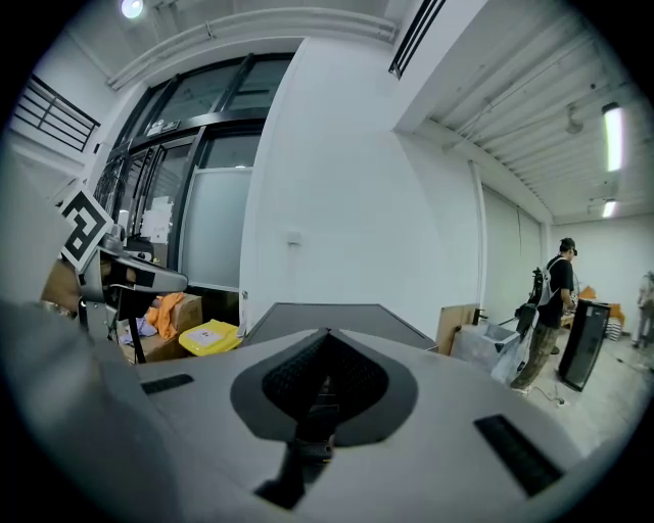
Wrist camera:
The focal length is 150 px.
Input: From the camera, how far is the spot at pixel column 215, row 154 in inches?
Output: 47.9 inches.
Input: Pick the farther one: the spot at pixel column 449, row 339 or the spot at pixel column 259, row 193.
Output: The spot at pixel column 449, row 339.
Input: How far away does the spot at pixel column 402, row 142 sit from the point where this was shot in inches?
Output: 45.0 inches.
